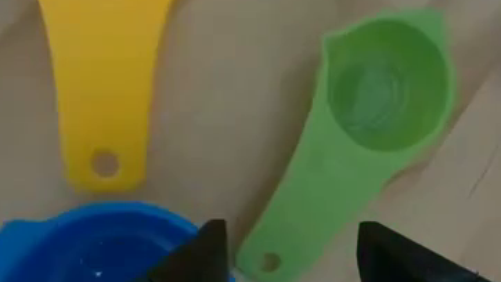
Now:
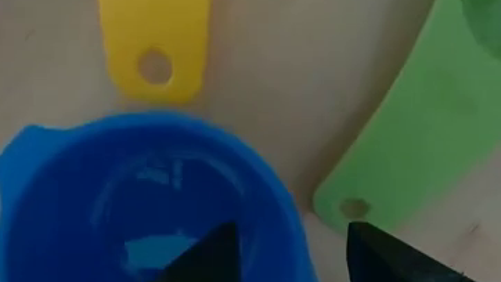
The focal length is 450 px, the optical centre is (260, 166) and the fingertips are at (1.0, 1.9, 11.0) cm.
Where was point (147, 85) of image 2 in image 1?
[99, 178]
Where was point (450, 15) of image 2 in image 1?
[322, 114]
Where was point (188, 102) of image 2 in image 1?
[132, 190]
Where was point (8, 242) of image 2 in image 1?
out of view
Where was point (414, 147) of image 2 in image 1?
[309, 210]
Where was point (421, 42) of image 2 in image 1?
[304, 135]
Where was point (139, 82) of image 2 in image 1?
[92, 176]
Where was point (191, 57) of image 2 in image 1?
[135, 155]
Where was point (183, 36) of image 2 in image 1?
[128, 141]
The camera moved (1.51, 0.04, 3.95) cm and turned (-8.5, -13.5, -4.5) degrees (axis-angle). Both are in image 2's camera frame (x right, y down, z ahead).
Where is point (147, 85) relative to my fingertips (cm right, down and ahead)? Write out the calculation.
In image 1: (99, 178)
Lens distortion: small
Without the rotation = (99, 178) rotated by (8.5, 13.5, 4.5) degrees = (213, 104)
Shift in x = 213 − 147 = 66 px
Pixels from centre = 213 − 260 = -47 px
Depth = (focal length × move right − pixels from centre × move ahead) ÷ shift = (450 × 1.51 − (-47) × 3.95) ÷ 66 = (679.5 − (-185.65)) ÷ 66 = 865.15 ÷ 66 = 13.1 cm
Right of the camera = (x − centre x) × depth ÷ focal length = (147 − 260) × 13.1 ÷ 450 = -3.3 cm
Down from the camera = (y − centre y) × depth ÷ focal length = (85 − 166) × 13.1 ÷ 450 = -2.4 cm
Offset = (right, down, depth) − fingertips = (-3.3, -2.4, 13.1) − (1.0, 1.9, 11.0) = (-4.3, -4.3, 2.1) cm
Between the fingers? no
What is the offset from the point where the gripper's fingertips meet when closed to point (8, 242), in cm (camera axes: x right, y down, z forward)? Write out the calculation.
In image 1: out of view, so can't triangulate
Estimated depth ≈ 11.3 cm
Right of the camera = (x − centre x) × depth ÷ focal length = (8 − 260) × 11.3 ÷ 450 = -6.3 cm
Down from the camera = (y − centre y) × depth ÷ focal length = (242 − 166) × 11.3 ÷ 450 = 1.9 cm
Offset = (right, down, depth) − fingertips = (-6.3, 1.9, 11.3) − (1.0, 1.9, 11.0) = (-7.3, 0.0, 0.3) cm
Between the fingers? no
